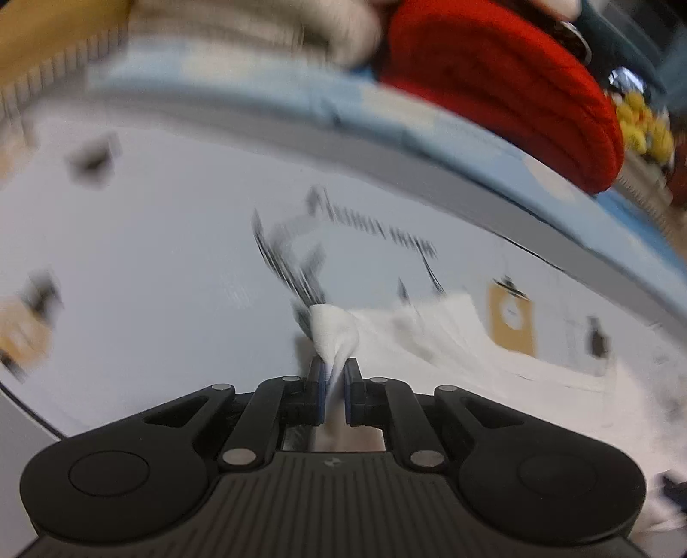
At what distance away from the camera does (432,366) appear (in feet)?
0.64

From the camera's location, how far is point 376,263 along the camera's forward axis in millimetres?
261

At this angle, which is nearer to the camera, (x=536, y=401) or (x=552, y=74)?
(x=536, y=401)

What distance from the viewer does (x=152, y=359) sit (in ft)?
0.56

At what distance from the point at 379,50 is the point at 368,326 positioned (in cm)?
54.8

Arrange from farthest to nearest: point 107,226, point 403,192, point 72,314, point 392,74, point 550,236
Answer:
point 392,74 > point 550,236 > point 403,192 > point 107,226 > point 72,314

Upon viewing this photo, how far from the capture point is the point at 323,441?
155 millimetres

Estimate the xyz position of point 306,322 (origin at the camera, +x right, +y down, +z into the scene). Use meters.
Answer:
(-0.020, 0.024, 0.216)

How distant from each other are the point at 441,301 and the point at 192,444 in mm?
216

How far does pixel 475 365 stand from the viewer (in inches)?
8.47

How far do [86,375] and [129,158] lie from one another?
0.22m

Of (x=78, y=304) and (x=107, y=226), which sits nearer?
(x=78, y=304)

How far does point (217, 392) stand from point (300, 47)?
55.9 centimetres

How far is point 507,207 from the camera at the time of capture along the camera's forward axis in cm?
38.7

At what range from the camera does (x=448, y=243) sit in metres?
0.30

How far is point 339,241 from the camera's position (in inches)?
10.40

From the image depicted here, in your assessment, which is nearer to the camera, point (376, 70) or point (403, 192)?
point (403, 192)

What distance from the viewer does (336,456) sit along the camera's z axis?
0.201ft

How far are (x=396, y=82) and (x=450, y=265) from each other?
402mm

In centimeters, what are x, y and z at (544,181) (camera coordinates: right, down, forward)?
(36.5, -18.4, 44.7)

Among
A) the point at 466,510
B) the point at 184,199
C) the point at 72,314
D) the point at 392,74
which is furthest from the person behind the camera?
the point at 392,74

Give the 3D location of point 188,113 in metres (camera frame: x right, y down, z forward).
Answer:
(-0.180, -0.213, 0.319)

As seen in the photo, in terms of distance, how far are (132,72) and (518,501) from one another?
0.59 m
